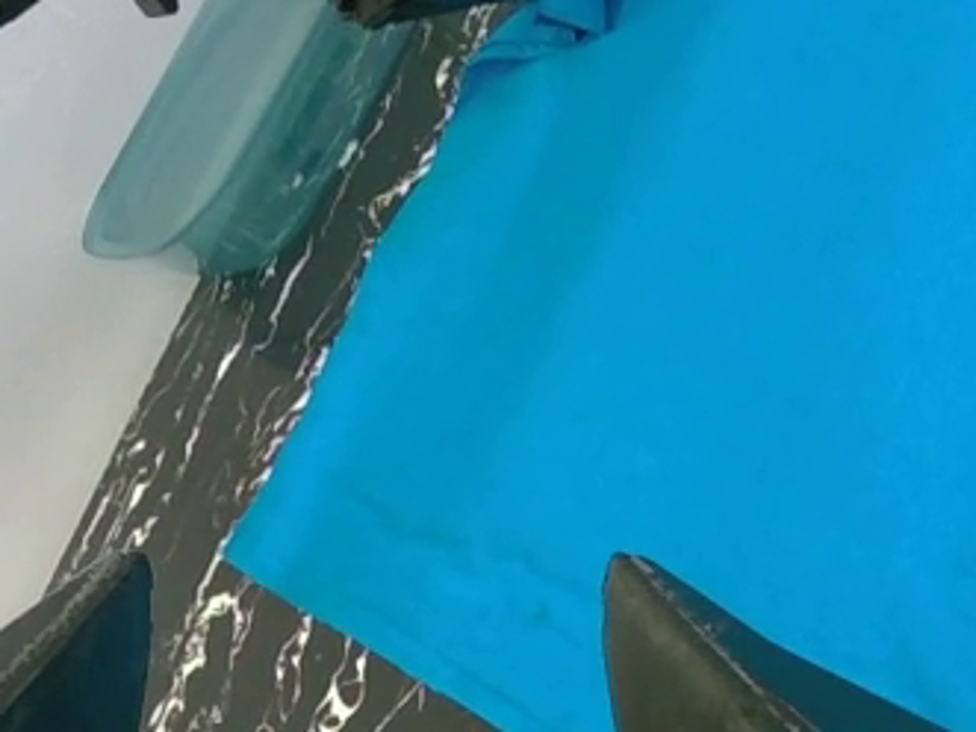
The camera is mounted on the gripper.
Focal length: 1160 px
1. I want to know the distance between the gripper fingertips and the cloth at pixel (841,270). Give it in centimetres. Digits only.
31.9
